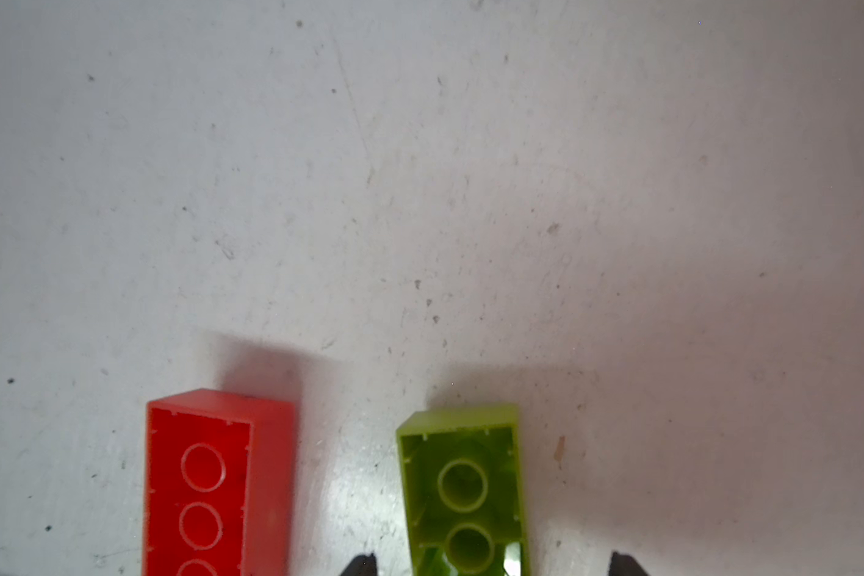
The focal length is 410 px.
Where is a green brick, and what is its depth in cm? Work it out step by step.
Location: (458, 445)
Opposite edges: (410, 547), (526, 536)
Size in pixels = sqrt((526 - 410)^2 + (547 - 536)^2) = 117 px
Actual size ≈ 3.1 cm
Depth = focal length * actual size / size in pixels = 410 * 3.1 / 117 = 10.9 cm
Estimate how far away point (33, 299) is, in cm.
13.7
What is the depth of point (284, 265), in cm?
12.8
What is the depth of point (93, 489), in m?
0.142
